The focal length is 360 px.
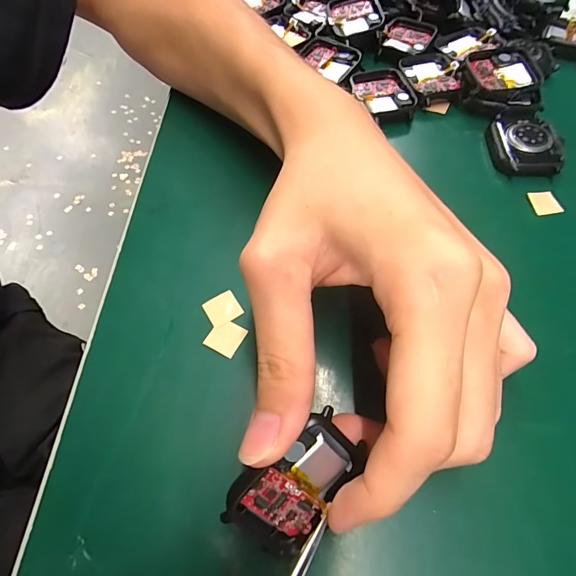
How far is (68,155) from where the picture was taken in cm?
126.0

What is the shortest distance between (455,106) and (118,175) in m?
1.217

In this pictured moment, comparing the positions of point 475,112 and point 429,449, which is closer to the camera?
point 429,449

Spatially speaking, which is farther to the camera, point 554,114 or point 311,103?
point 554,114

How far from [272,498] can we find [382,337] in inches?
2.81

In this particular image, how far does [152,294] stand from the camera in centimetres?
17.8

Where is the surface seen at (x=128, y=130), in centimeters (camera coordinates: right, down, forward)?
(-58.9, -58.2, 134.2)

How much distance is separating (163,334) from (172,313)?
0.035ft

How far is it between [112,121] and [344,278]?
5.097ft

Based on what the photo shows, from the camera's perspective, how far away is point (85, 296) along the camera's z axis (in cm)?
100.5

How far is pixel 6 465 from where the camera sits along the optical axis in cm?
29.3

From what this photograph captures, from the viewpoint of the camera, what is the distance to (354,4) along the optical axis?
26.4 cm

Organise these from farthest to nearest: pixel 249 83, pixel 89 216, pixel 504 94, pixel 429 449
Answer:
pixel 89 216, pixel 504 94, pixel 249 83, pixel 429 449

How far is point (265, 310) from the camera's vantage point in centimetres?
12.0

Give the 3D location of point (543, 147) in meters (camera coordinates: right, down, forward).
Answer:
(0.146, -0.080, 0.208)

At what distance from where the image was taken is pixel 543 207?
0.199m

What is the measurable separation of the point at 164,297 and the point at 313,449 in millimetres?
101

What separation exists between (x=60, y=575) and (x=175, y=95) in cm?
26.1

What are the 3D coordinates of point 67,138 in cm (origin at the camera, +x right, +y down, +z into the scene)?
(-79.2, -53.8, 130.5)

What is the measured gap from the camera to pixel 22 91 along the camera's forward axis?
0.247 meters

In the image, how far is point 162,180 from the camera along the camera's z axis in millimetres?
217

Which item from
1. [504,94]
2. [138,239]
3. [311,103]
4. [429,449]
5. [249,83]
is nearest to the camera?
[429,449]

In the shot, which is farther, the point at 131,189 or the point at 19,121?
the point at 19,121
